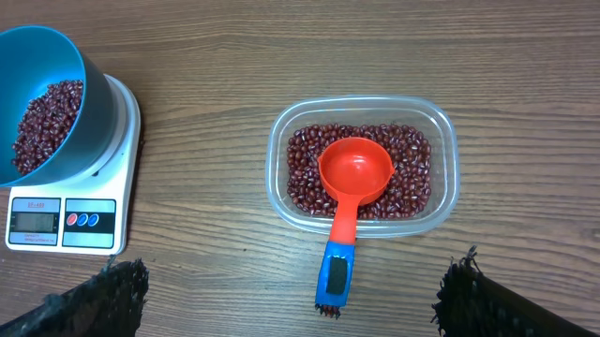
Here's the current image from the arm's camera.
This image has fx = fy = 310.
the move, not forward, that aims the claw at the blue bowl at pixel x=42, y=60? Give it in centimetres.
Left 29.4 cm, then up 3.9 cm

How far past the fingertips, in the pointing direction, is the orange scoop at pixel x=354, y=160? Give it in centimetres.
20.1 cm

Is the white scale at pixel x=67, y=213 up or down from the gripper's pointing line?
Down

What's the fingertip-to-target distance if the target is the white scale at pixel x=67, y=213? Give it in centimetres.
37.4 cm

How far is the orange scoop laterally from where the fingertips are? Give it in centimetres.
Right 5.4 cm

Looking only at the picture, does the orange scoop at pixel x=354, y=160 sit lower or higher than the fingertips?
Higher

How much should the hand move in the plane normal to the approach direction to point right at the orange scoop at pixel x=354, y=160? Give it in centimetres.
Right 5.4 cm, then down 4.6 cm

